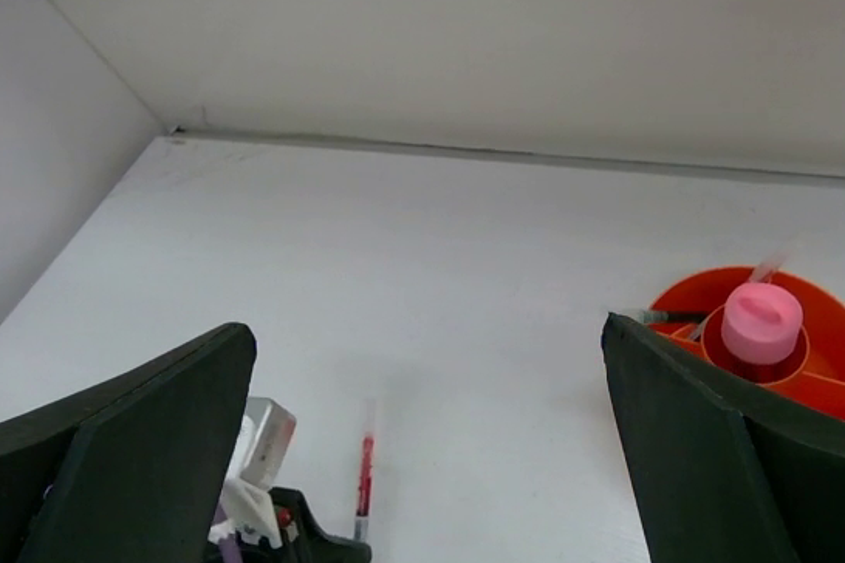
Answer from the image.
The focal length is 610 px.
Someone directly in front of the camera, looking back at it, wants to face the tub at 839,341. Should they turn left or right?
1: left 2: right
1
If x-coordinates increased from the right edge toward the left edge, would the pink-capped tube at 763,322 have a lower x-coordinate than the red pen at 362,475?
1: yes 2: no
1
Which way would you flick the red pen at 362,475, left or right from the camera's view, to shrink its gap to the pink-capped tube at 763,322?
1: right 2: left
1
